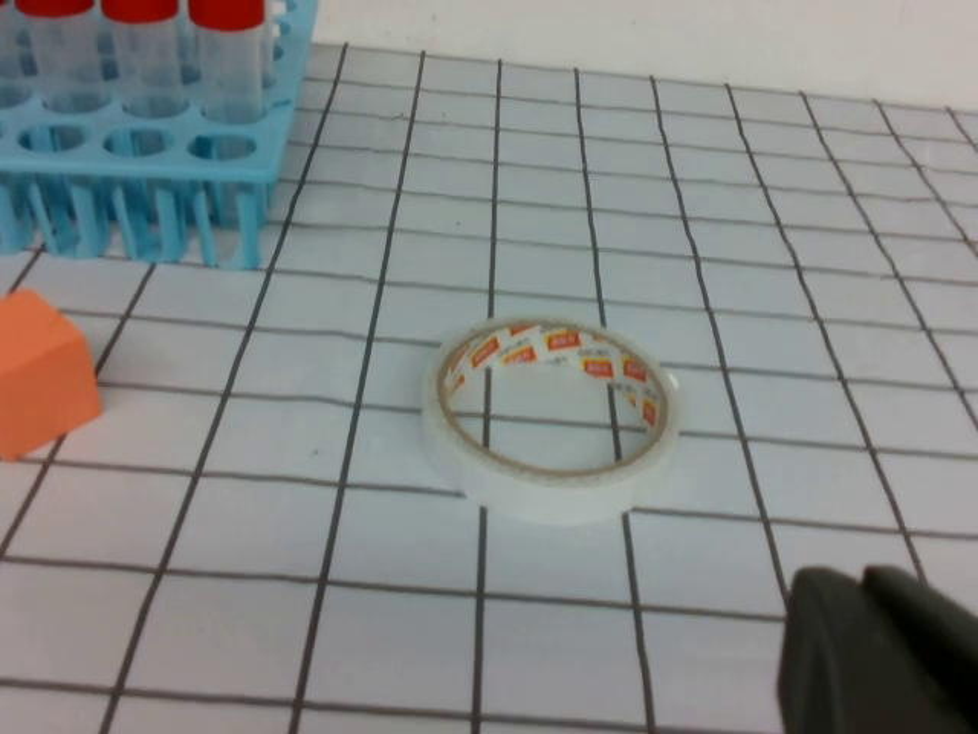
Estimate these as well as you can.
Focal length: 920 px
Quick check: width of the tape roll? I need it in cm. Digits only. 9.7
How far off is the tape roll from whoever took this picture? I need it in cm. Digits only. 32.2
